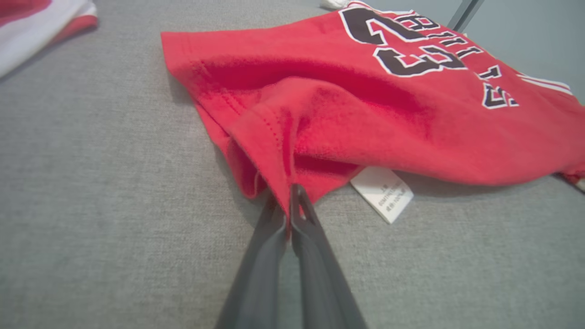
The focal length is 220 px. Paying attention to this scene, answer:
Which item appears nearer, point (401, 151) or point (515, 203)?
point (401, 151)

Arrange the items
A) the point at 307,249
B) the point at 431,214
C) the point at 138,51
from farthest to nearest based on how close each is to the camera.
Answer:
the point at 138,51
the point at 431,214
the point at 307,249

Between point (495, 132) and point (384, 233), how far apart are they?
0.362 ft

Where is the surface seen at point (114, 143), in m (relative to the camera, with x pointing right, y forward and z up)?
(-0.094, 0.114, 0.016)

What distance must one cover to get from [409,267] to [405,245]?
1.1cm

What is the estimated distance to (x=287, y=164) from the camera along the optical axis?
0.102m

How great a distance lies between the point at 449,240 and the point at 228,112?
0.146 meters

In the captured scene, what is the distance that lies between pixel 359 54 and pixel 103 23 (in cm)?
21.0

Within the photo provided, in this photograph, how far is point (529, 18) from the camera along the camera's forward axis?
0.648m

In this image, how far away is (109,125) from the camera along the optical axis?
119 millimetres

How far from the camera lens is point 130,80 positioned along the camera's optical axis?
140mm

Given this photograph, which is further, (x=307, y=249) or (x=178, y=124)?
(x=178, y=124)

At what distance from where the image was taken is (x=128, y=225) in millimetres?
96

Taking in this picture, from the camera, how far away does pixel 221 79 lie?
0.430 feet

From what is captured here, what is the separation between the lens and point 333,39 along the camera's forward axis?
0.568 ft

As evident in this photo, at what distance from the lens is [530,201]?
5.88 inches

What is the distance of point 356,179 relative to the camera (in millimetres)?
130

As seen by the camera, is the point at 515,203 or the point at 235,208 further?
the point at 515,203

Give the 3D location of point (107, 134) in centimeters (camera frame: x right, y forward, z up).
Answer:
(-10.0, 11.6, 2.2)

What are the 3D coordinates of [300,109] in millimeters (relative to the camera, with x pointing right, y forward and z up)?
(3, 106, 31)

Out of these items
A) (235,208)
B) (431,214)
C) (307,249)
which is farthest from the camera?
(431,214)

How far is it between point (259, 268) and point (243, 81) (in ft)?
0.361

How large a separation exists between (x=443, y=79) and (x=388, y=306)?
15.8cm
